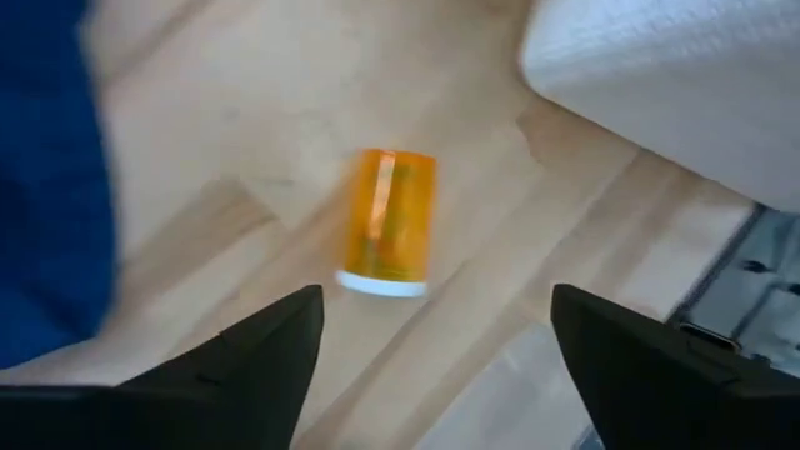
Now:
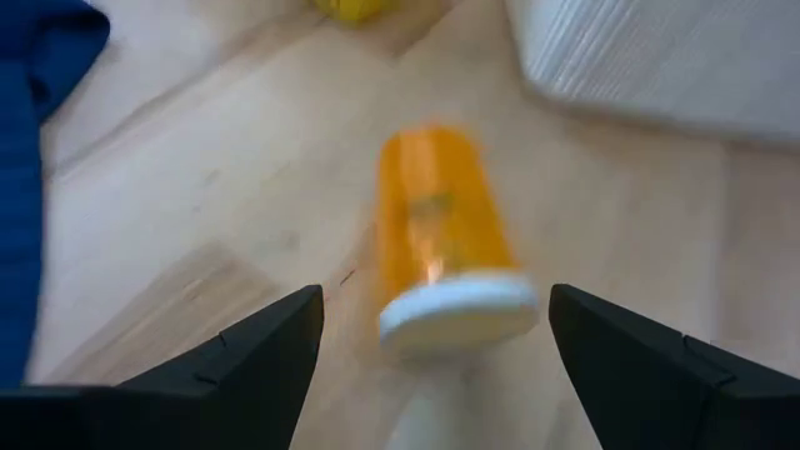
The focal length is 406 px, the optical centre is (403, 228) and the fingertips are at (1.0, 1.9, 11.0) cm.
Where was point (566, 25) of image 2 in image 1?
[562, 55]
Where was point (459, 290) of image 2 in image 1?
[385, 287]
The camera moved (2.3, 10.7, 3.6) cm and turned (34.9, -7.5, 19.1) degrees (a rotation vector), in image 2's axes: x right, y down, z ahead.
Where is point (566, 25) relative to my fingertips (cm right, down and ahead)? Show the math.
In image 1: (562, 55)
Lens distortion: small
Without the rotation = (562, 55) rotated by (-34.9, 7.5, -19.1) degrees = (585, 257)
Parallax in y = 257 - 25 = 232 px
Pixels from centre = 257 - 228 = 29 px
Depth = (focal length × move down - pixels from centre × move ahead) / parallax = (406 × 10.7 - 29 × 3.6) / 232 = (4344.2 - 104.4) / 232 = 4239.8 / 232 = 18.3 cm
Right of the camera ≈ 7.5 cm
Down from the camera ≈ -9.3 cm
Offset = (right, down, depth) - fingertips = (7.5, -9.3, 18.3) - (1.0, 1.9, 11.0) = (6.5, -11.2, 7.3) cm
Between the fingers? no
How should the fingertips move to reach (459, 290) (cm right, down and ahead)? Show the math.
In image 1: (385, 287)
Lens distortion: small
Without the rotation = (385, 287) rotated by (-34.9, 7.5, -19.1) degrees = (522, 598)
Parallax in y = 598 - 290 = 308 px
Pixels from centre = 598 - 228 = 370 px
Depth = (focal length × move down - pixels from centre × move ahead) / parallax = (406 × 10.7 - 370 × 3.6) / 308 = (4344.2 - 1332) / 308 = 3012.2 / 308 = 9.8 cm
Right of the camera = (x - centre x) × depth / focal length = (459 - 403) × 9.8 / 406 = 1.4 cm
Down from the camera = (y - centre y) × depth / focal length = (290 - 228) × 9.8 / 406 = 1.5 cm
Offset = (right, down, depth) - fingertips = (1.4, 1.5, 9.8) - (1.0, 1.9, 11.0) = (0.4, -0.4, -1.2) cm
Between the fingers? yes
